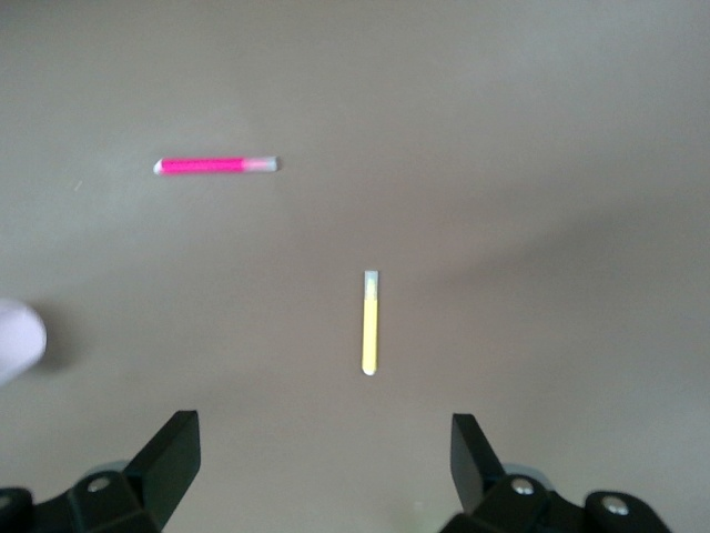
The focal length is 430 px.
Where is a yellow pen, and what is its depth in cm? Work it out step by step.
Location: (371, 274)
Endpoints: (369, 374), (371, 271)
Size in the image = √((371 - 369)² + (374 - 271)²) = 103 px
Real size ≈ 13.2 cm
Depth = focal length × real size / size in the image = 430 × 13.2 / 103 = 55.1 cm
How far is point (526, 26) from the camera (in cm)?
45.2
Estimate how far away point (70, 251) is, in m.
0.502
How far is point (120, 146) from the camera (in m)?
0.476
